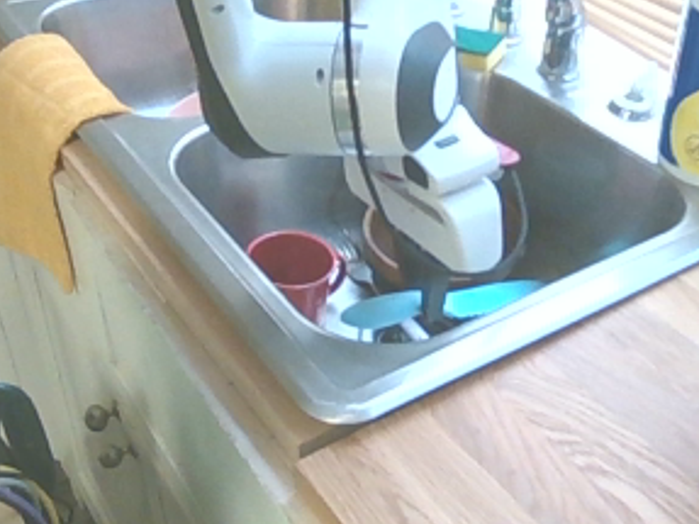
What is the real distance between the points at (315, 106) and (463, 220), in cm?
16.1
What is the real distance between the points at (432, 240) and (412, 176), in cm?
7.0
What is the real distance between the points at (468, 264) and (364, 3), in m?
0.222
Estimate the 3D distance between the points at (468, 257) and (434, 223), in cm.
4.6
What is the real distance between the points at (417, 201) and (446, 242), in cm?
4.8
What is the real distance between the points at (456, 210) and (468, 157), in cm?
4.3
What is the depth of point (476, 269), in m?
0.769
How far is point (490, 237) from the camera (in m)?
0.764
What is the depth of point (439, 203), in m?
0.749
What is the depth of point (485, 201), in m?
0.753
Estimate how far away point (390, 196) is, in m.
0.840
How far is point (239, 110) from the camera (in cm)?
68.6
